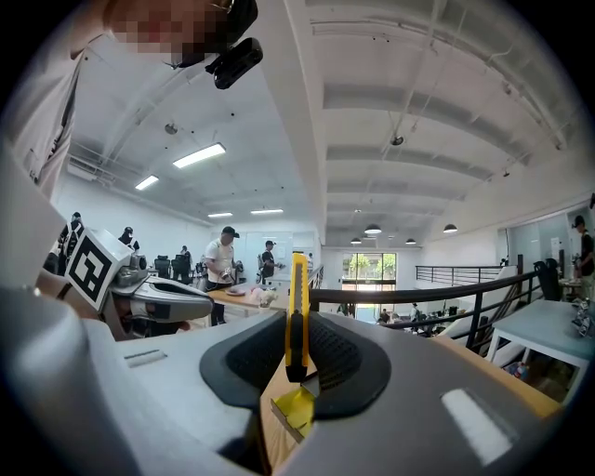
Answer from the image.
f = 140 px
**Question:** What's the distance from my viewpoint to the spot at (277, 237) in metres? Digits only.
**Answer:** 5.55

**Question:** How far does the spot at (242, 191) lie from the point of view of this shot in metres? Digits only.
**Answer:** 4.88

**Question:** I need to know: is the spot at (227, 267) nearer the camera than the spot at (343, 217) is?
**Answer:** Yes

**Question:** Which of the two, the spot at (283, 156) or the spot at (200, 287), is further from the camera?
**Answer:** spot at (283, 156)

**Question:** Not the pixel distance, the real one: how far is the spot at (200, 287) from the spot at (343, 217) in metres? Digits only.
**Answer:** 5.98

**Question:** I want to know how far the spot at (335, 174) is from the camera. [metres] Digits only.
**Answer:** 3.79

